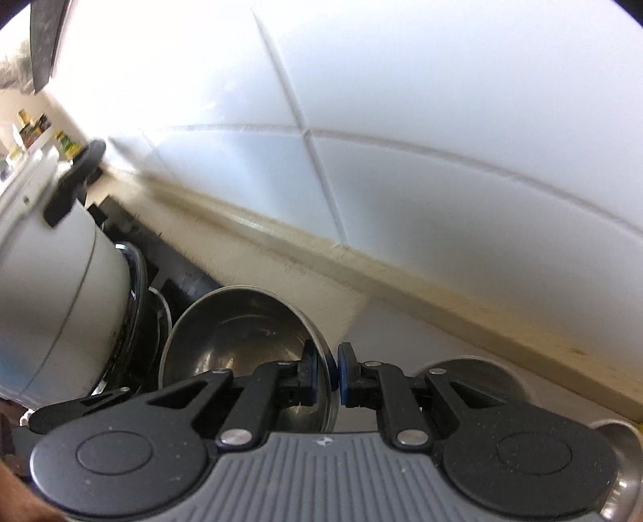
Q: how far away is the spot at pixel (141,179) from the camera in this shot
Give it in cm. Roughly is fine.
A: 55
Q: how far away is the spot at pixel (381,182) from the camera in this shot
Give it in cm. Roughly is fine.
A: 16
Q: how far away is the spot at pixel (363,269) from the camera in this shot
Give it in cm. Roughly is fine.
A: 25
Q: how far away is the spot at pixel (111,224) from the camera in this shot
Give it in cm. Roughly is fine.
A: 53
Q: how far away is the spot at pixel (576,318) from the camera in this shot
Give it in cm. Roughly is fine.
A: 13
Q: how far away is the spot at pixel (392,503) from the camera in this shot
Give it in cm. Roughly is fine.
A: 4
